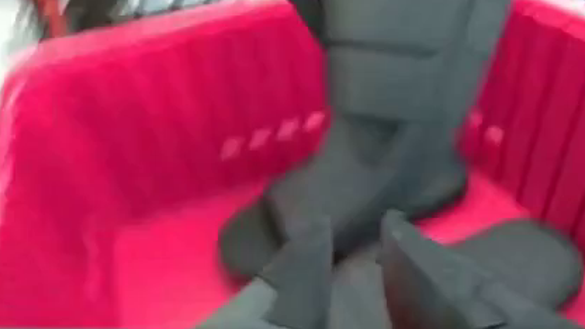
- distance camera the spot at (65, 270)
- ~32.0 centimeters
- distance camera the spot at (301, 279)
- ~7.2 centimeters
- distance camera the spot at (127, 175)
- ~46.2 centimeters
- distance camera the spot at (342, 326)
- ~31.8 centimeters
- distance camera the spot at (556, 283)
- ~35.2 centimeters
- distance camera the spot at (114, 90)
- ~40.9 centimeters
